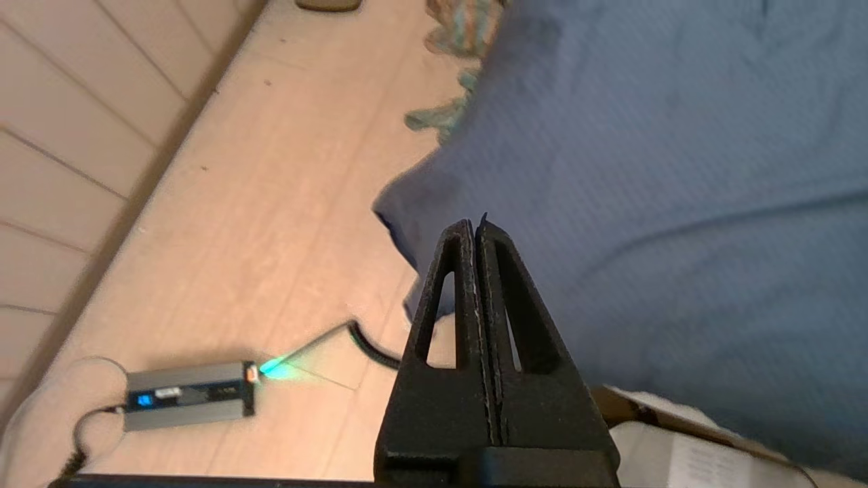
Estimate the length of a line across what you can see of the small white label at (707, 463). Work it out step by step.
Actual size ≈ 10.4 cm
Edges: (670, 460), (751, 467)
Apparent size = sqrt((751 - 670)^2 + (467 - 460)^2) = 81 px
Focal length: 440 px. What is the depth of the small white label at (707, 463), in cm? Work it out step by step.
Depth = focal length * actual size / apparent size = 440 * 10.4 / 81 = 56.5 cm
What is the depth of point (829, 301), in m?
0.298
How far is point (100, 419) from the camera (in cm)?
83.9
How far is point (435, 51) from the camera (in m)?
1.132
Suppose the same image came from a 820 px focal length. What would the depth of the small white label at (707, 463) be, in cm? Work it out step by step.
Depth = focal length * actual size / apparent size = 820 * 10.4 / 81 = 105.3 cm
